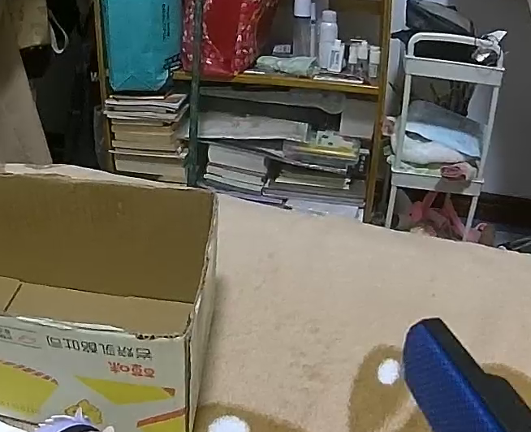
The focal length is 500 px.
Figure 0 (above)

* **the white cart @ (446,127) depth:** 1035 mm
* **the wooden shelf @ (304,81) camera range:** 1101 mm
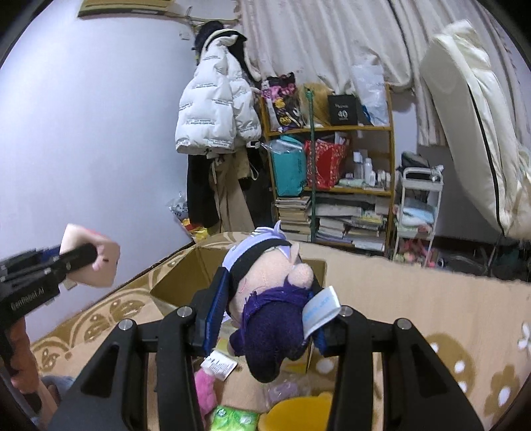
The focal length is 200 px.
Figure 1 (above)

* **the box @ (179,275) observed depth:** 336 mm
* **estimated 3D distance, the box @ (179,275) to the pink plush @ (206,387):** 201 mm
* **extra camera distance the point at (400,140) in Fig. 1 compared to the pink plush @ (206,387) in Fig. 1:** 765 mm
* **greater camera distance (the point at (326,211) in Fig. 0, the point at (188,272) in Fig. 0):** the point at (326,211) in Fig. 0
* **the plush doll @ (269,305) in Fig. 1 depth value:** 93 mm
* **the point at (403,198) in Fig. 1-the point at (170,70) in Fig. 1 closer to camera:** the point at (403,198) in Fig. 1
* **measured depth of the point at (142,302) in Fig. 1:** 414 mm
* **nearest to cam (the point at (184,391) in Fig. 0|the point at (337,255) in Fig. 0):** the point at (184,391) in Fig. 0
